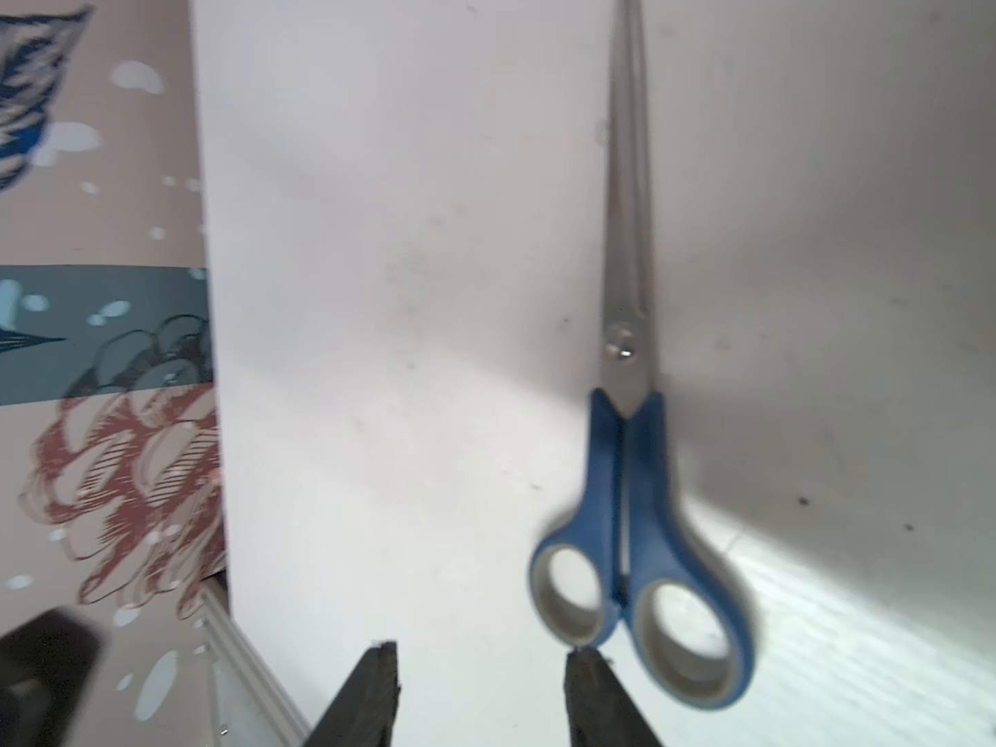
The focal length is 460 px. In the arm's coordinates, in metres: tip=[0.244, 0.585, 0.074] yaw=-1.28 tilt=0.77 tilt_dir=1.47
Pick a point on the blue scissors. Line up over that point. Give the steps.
Blue scissors: at (636, 498)
Where the gripper would land: (591, 571)
Error right in the picture ~ 0.012 m
Error up in the picture ~ 0.025 m
Picture right, in the arm's axes = (cos(yaw), sin(yaw)) = (cos(-1.28), sin(-1.28)) = (0.287, -0.958)
Picture up, in the arm's axes = (-sin(yaw), cos(yaw)) = (0.958, 0.287)
Move = error right * picture right + error up * picture up = 0.012 * (0.287, -0.958) + 0.025 * (0.958, 0.287) = (0.027, -0.004) m
Goal = tip + move = (0.244, 0.585) + (0.027, -0.004) = (0.271, 0.581) m
Distance to move = sqrt(0.027**2 + (-0.004)**2) = 0.027 m
Lined up before the move (within 0.02 m)? 0.027 >= 0.02, so no
